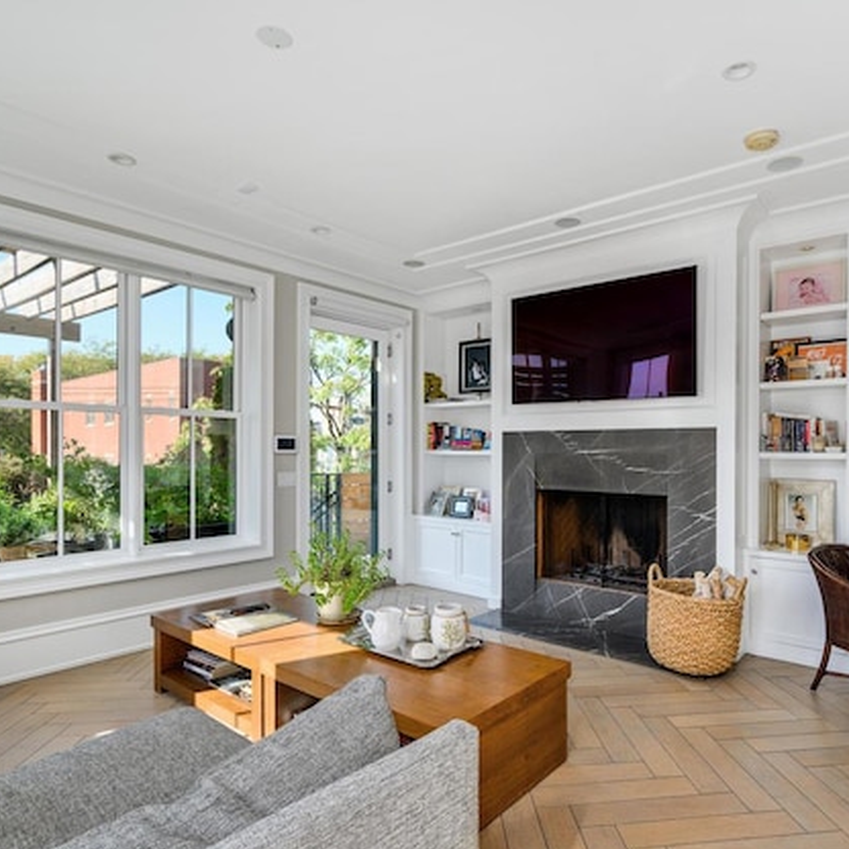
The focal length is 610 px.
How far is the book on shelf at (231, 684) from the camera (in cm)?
257.2
